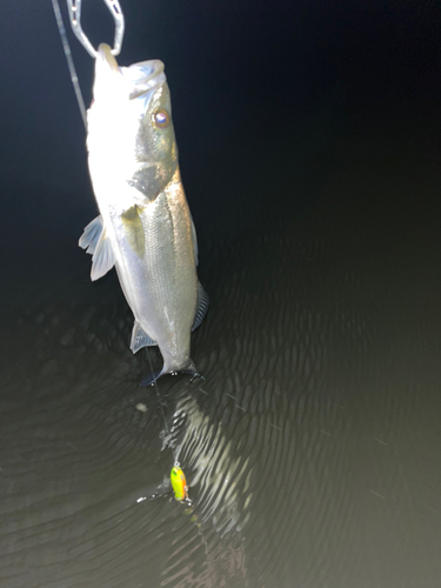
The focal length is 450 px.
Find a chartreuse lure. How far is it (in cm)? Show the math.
Pixel: (179, 483)
Edges: (175, 465), (181, 500)
Apparent span = √((181 - 175)² + (500 - 465)²) = 36 px
Real span ≈ 5.0 cm
Depth = focal length × real span / apparent span = 450 × 5.0 / 36 = 62.5 cm
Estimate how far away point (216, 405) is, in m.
0.804
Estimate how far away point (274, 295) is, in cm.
93.9
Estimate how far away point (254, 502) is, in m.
0.721
